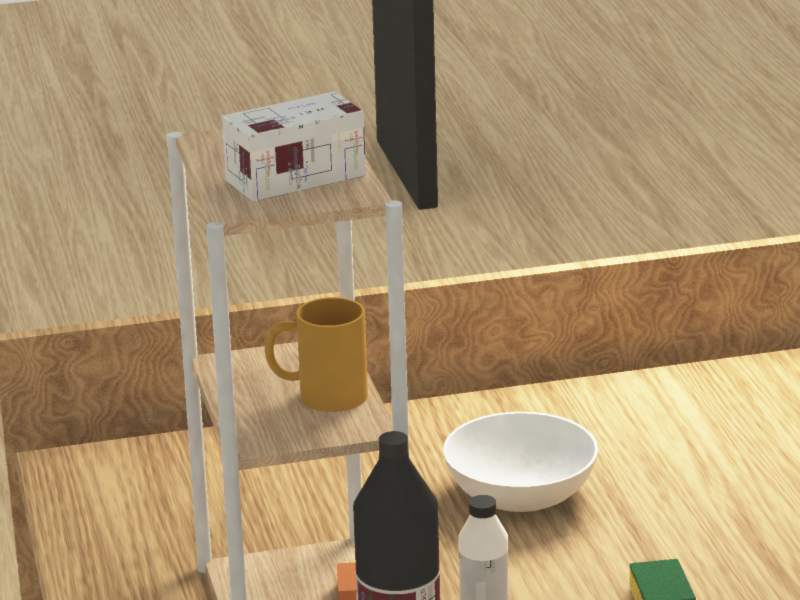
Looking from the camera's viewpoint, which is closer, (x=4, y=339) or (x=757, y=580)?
(x=757, y=580)

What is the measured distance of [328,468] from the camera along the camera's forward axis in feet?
10.496

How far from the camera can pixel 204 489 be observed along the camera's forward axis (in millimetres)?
2938

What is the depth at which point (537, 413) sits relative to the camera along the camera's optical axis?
10.433ft

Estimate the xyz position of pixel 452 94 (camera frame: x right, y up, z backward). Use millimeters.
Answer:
(132, 519, -6456)

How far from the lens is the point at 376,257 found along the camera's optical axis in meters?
5.578

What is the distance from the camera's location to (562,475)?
3145mm

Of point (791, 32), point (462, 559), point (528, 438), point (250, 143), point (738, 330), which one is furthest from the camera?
point (791, 32)

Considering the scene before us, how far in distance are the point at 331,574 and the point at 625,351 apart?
680 millimetres

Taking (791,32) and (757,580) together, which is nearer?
(757,580)

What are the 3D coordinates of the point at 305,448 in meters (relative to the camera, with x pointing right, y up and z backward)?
(-0.099, -0.155, -2.669)

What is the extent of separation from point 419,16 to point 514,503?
270.8 cm

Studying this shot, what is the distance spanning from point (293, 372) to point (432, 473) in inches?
18.33

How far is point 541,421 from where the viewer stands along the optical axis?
3180 mm

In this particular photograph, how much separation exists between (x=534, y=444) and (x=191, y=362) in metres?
0.523

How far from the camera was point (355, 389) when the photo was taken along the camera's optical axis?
8.986 ft

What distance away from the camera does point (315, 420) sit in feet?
8.937
